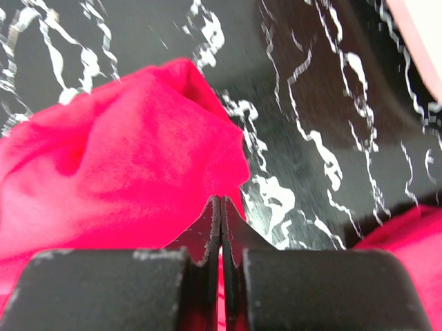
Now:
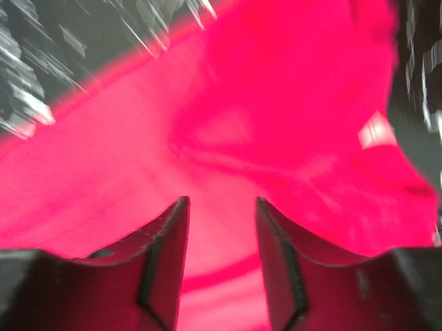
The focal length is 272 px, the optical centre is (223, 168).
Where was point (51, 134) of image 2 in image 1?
out of view
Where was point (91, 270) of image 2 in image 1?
on the gripper
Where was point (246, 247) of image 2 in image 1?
hidden
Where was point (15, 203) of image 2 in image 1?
out of view
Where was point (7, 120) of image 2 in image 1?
out of view
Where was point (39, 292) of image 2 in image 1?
on the gripper
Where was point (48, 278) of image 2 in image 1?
on the gripper
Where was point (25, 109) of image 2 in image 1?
out of view
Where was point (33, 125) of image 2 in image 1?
out of view
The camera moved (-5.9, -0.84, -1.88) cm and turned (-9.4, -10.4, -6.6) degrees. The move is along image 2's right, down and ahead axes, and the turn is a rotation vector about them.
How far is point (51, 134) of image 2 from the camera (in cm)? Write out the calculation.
Same point in image 1: out of view, so can't triangulate
Depth by eye ≈ 28.7 cm
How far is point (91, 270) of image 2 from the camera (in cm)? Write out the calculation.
Same point in image 1: it moves with the camera, so can't triangulate
Depth by eye ≈ 4.3 cm
